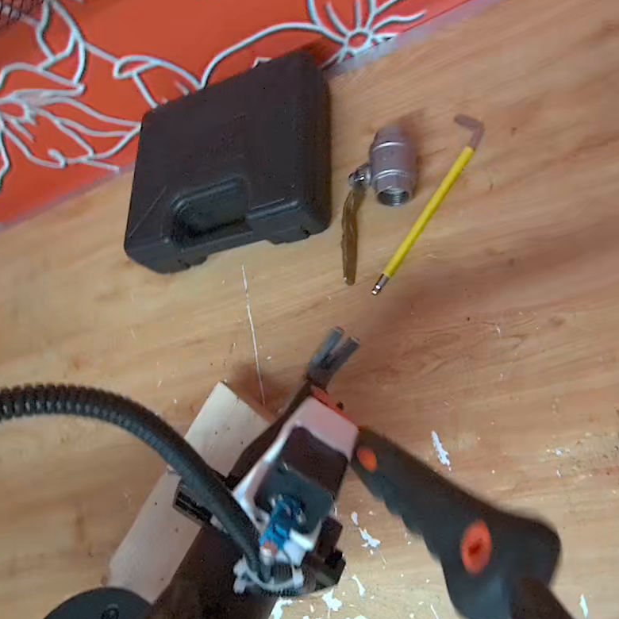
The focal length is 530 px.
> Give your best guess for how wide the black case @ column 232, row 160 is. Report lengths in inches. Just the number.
9.2
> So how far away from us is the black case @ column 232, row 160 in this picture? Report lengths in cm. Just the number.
55.8
